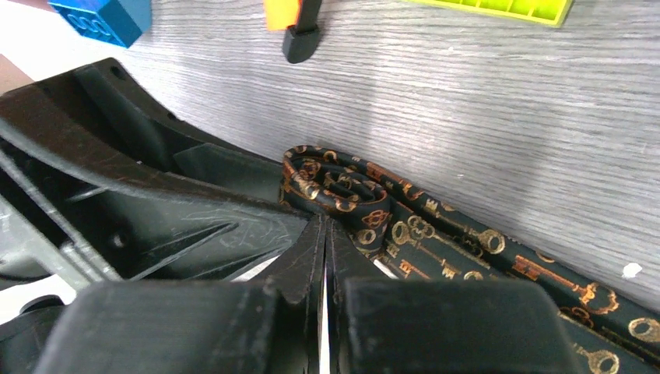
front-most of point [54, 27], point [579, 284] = point [579, 284]
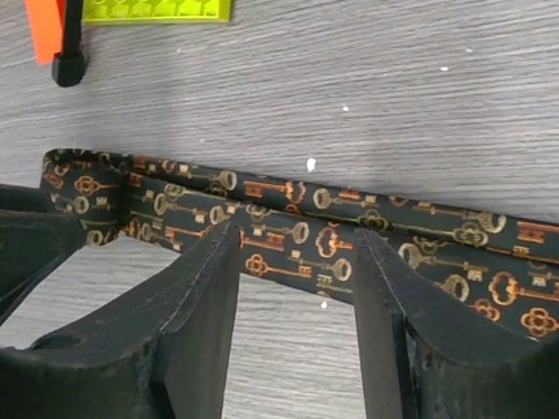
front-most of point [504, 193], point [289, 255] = point [504, 193]
